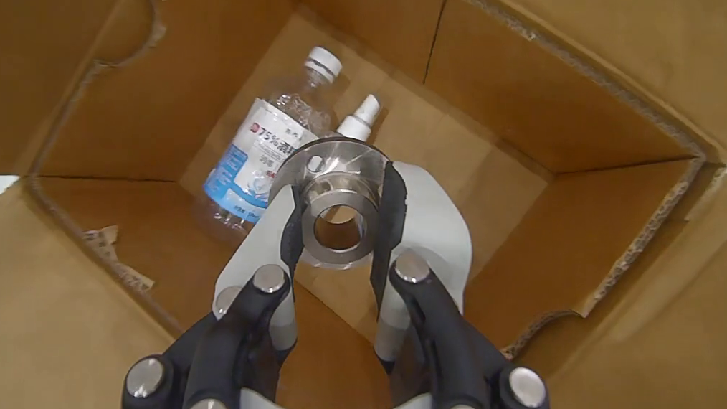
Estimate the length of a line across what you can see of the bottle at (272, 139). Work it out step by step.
True span: about 17.8 cm
Endpoints: (205, 223), (338, 59)
Span in the image = sqrt((338 - 205)^2 + (223 - 59)^2) = 211 px
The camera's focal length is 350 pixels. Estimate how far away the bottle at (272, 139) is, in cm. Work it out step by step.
Depth = focal length * true span / span in the image = 350 * 17.8 / 211 = 29.5 cm
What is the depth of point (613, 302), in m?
0.149
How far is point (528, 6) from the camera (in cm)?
14.6
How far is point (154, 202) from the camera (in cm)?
28.3
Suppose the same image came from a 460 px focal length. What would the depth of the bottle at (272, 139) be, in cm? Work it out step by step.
Depth = focal length * true span / span in the image = 460 * 17.8 / 211 = 38.8 cm
